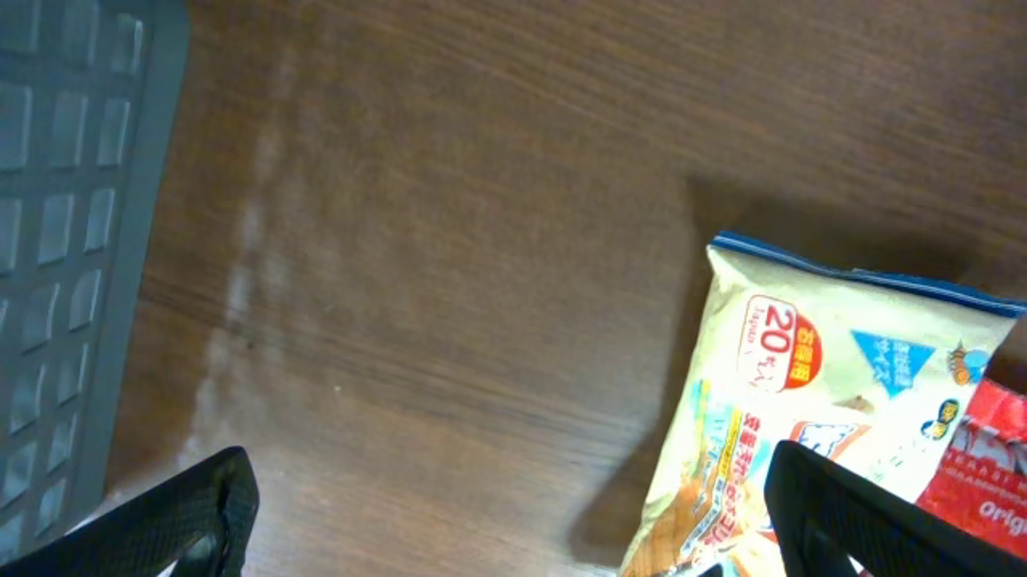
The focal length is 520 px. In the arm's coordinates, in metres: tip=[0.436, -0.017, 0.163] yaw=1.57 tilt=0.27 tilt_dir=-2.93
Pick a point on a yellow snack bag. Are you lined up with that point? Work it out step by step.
Yellow snack bag: pixel (840, 358)
Where the gripper would land: (533, 292)
Offset right in the picture ≈ 0.128 m
Offset up in the picture ≈ -0.016 m
Picture right, in the arm's axes = (cos(yaw), sin(yaw)) = (cos(1.57), sin(1.57)) = (0.001, 1.000)
Picture up, in the arm's axes = (-sin(yaw), cos(yaw)) = (-1.000, 0.001)
Move = offset right * picture right + offset up * picture up = 0.128 * (0.001, 1.000) + (-0.016) * (-1.000, 0.001) = (0.016, 0.128) m
New position = tip + move = (0.436, -0.017) + (0.016, 0.128) = (0.452, 0.111) m
Distance to move = sqrt(0.016^2 + 0.128^2) = 0.129 m
Lined up (within 0.02 m)? 0.129 >= 0.02, so no
